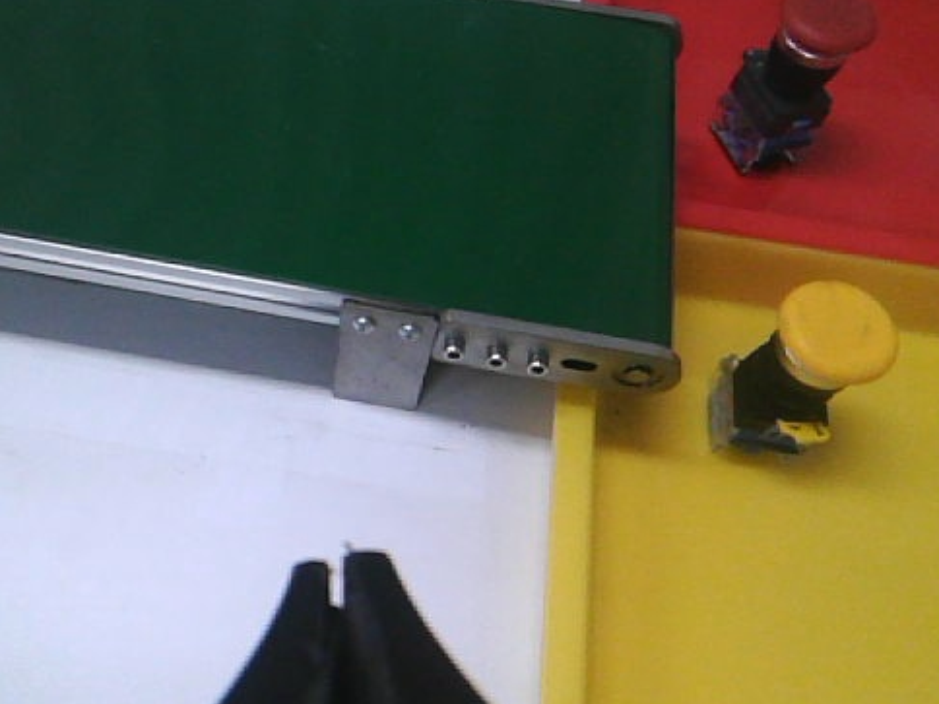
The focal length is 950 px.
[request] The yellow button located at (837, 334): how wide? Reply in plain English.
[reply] Something like 3.7 centimeters.
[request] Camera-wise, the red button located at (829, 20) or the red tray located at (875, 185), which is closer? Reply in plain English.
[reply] The red button, it seems.
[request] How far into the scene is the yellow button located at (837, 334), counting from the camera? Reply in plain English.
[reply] Looks like 31.3 centimeters.
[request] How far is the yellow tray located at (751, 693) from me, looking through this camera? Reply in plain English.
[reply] Close to 32.9 centimeters.
